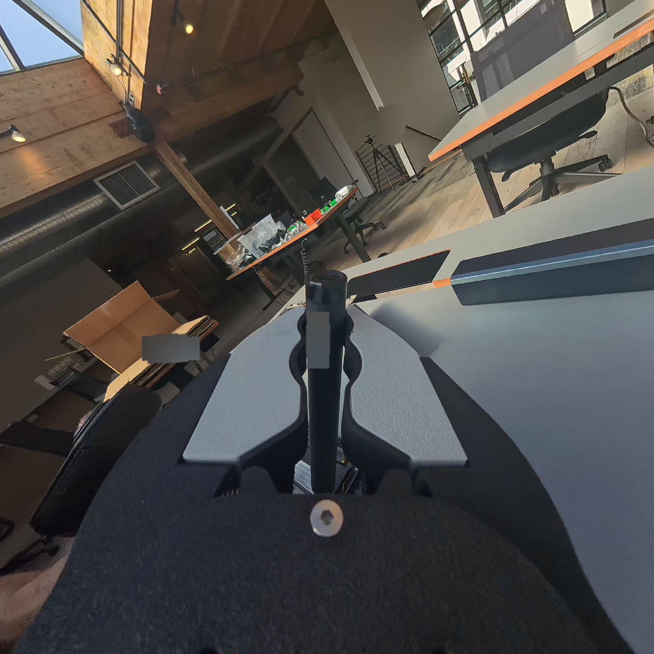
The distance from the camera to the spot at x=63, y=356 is 461.6 centimetres.
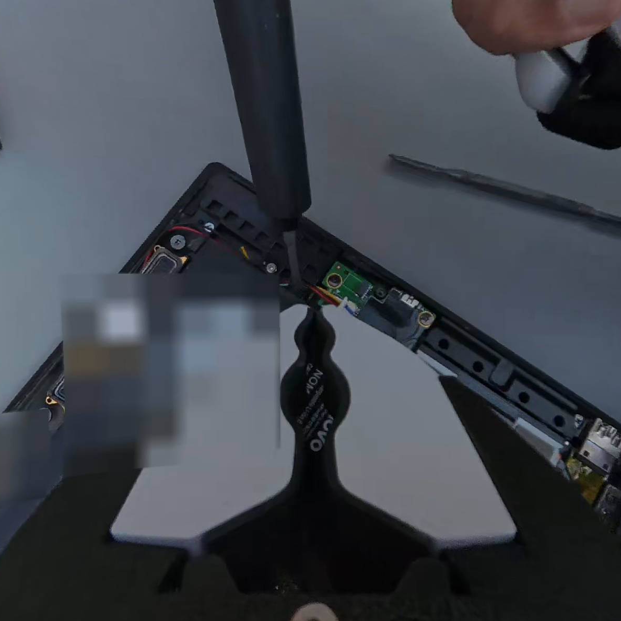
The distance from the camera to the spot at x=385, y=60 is 20.5 centimetres.
